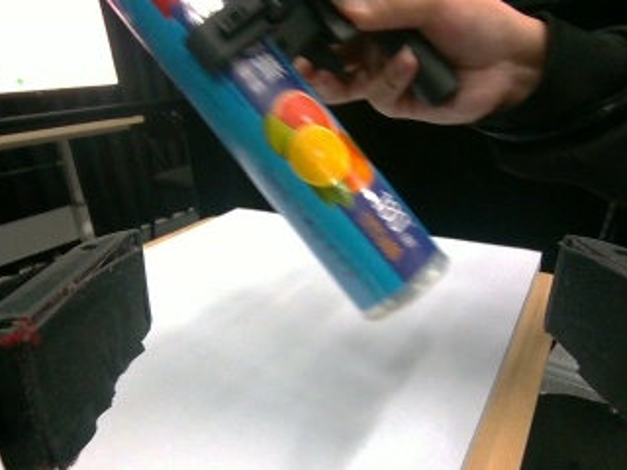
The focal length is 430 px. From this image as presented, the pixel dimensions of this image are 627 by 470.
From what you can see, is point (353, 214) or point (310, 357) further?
point (310, 357)

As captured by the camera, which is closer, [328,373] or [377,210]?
[377,210]

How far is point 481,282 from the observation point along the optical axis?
19.02 inches

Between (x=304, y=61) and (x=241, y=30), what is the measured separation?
5.9 cm

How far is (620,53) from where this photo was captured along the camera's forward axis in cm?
25.8

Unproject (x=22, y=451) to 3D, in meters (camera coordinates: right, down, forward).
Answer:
(-0.043, 0.032, 0.062)

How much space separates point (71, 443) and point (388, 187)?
18.4cm

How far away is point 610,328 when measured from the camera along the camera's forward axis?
7.9 centimetres

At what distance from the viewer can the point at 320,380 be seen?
1.131 ft

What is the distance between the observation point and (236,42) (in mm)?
210

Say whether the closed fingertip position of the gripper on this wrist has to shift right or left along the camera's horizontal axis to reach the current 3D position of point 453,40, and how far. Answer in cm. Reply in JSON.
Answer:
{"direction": "right", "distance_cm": 7.1}

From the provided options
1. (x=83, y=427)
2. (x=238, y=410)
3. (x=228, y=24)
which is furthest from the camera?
(x=238, y=410)

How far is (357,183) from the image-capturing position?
0.215 metres

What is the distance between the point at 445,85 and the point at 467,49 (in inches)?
0.95

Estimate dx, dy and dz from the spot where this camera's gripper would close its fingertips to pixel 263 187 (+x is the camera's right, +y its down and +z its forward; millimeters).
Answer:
(-36, -33, 120)

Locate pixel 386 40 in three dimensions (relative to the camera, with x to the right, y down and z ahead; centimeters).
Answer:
(4.3, -11.3, 24.6)

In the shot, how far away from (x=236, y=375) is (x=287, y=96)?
9.51 inches

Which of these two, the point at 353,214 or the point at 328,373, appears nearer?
the point at 353,214

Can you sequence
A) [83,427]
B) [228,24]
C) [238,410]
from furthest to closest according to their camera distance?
[238,410] → [228,24] → [83,427]

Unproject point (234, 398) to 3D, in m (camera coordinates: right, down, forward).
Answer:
(-0.062, 0.128, 0.330)

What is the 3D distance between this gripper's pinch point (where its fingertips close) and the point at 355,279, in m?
0.108

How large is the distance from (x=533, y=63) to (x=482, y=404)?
0.234 meters

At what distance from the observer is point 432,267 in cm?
21.9

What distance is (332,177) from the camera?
0.699 feet

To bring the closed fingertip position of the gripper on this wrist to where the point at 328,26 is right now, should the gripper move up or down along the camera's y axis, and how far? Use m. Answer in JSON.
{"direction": "up", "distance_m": 0.122}

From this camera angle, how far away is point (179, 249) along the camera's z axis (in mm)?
631

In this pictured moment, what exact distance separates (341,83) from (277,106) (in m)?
0.074
